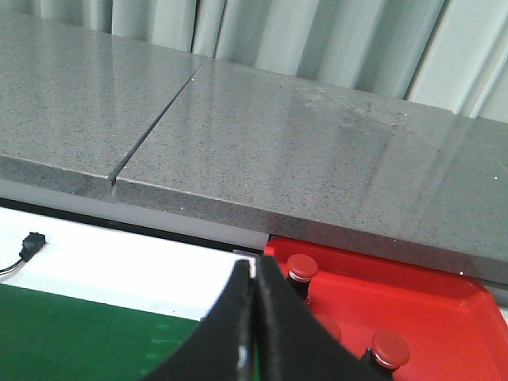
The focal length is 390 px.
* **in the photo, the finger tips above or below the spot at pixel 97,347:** above
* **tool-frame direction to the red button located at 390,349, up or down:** down
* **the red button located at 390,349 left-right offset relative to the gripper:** 13cm to the right
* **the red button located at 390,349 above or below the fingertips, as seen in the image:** below
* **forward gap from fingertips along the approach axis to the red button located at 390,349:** 21cm
